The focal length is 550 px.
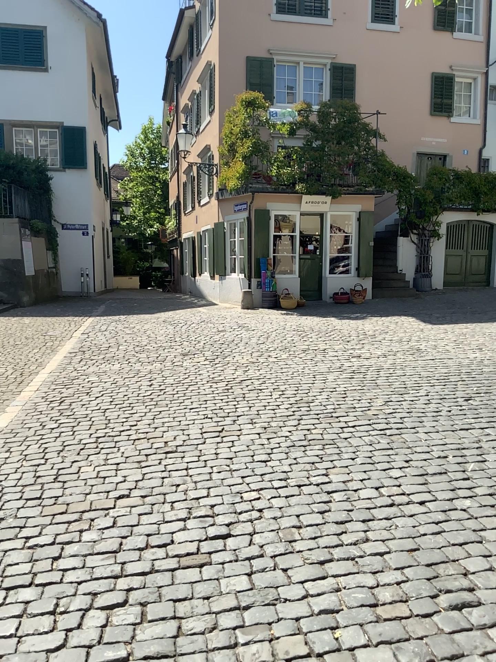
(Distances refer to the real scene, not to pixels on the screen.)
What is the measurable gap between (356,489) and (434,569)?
3.01ft

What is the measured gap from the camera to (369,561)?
275cm

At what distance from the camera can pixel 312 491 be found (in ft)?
11.6

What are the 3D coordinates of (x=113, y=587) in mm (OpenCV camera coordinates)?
(-642, 1223, 2615)

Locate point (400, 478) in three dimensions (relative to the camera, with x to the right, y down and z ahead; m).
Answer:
(1.01, 0.99, 3.67)

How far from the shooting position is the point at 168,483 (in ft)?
12.5

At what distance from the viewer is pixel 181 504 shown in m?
3.46

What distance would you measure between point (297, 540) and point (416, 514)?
755mm

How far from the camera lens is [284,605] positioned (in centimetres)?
244

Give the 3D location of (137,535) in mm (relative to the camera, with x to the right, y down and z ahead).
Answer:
(-629, 1155, 3090)

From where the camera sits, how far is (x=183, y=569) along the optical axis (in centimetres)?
274

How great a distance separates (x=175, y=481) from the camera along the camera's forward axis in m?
3.83

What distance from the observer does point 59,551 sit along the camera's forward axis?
2939 mm

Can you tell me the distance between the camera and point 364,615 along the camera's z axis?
2.35 metres
